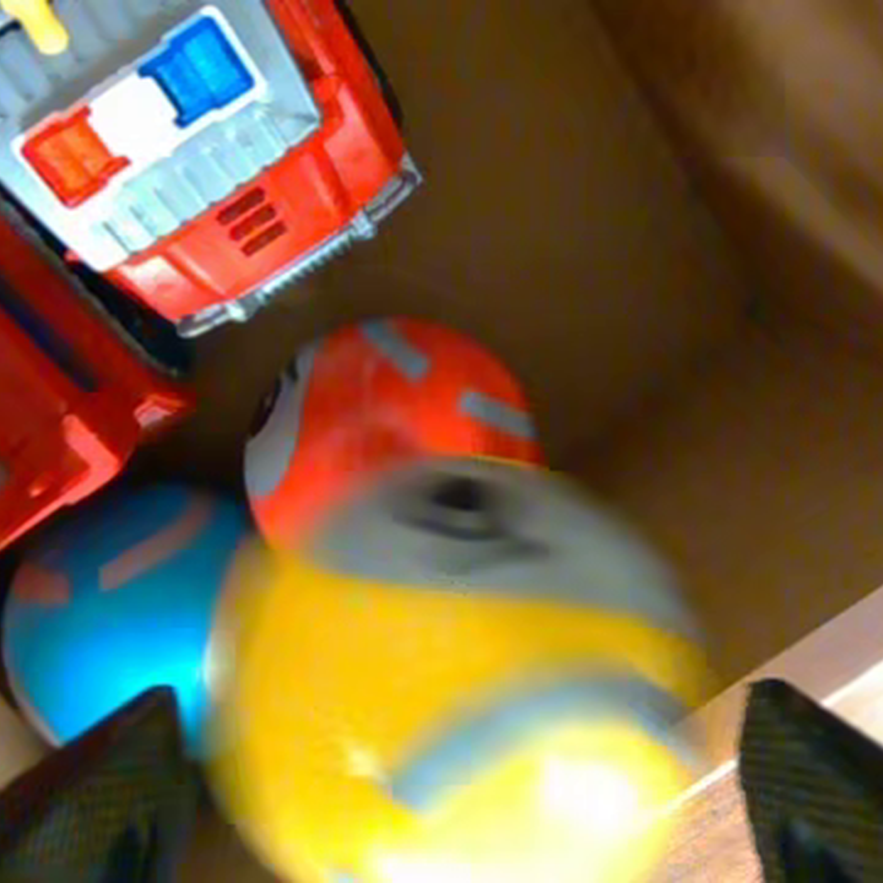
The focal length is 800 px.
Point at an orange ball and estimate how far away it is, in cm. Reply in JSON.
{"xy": [398, 393], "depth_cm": 13.7}
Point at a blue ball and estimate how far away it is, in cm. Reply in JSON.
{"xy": [109, 616], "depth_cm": 14.4}
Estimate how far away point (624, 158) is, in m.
0.17
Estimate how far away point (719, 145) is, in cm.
15.1
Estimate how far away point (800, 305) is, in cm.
16.5
